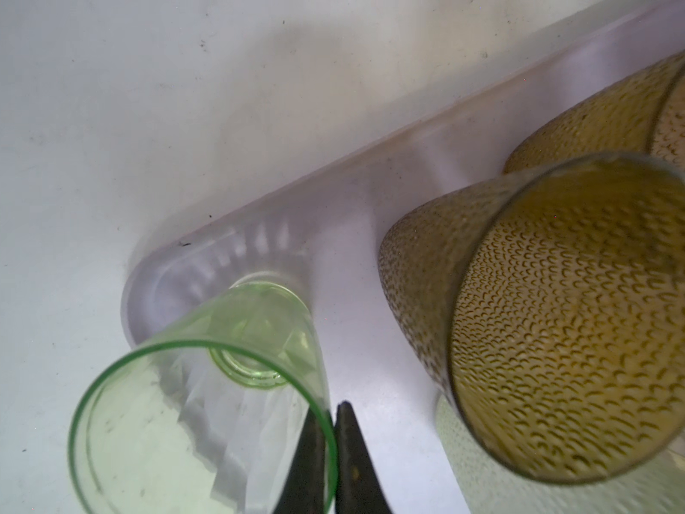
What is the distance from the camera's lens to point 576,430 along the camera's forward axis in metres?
0.089

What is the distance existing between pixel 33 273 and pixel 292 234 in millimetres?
129

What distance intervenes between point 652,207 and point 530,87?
0.107 metres

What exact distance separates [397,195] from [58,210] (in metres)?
0.170

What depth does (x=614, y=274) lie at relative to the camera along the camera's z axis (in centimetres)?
10.1

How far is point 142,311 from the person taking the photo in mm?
143

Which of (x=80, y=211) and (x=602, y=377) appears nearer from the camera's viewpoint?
(x=602, y=377)

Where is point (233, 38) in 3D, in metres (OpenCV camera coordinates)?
(-0.053, -0.100, 0.136)

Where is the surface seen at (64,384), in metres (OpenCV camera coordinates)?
(-0.145, 0.062, 0.145)

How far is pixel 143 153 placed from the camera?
0.137 meters

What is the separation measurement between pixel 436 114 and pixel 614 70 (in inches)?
4.08

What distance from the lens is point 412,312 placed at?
0.087 m

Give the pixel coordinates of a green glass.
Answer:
(204, 401)

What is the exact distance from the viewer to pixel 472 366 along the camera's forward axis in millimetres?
123

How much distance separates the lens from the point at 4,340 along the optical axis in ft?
0.452

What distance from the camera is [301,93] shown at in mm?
144

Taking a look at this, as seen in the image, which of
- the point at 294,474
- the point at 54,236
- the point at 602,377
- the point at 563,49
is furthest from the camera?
the point at 563,49

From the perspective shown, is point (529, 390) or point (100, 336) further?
point (100, 336)
